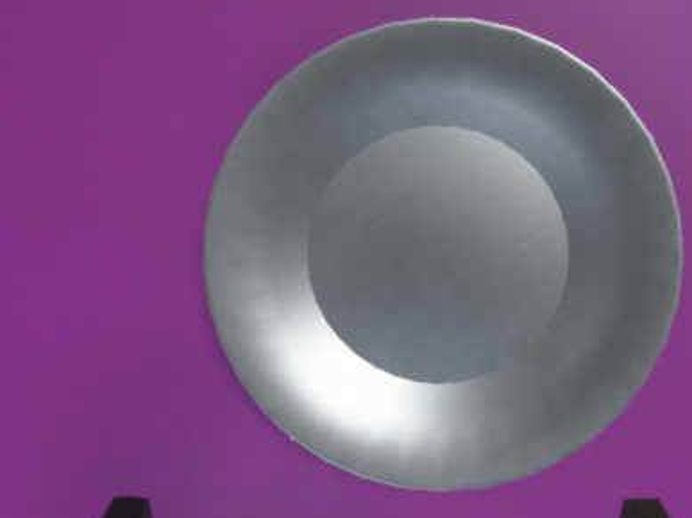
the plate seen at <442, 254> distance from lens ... 38.4 centimetres
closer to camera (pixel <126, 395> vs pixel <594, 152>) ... Pixel <594, 152>
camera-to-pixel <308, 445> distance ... 38.5 centimetres
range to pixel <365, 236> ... 38.8 centimetres
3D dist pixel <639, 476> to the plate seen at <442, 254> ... 16.3 centimetres
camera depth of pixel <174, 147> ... 39.8 centimetres
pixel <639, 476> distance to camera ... 39.0 centimetres
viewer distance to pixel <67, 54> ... 39.9 centimetres
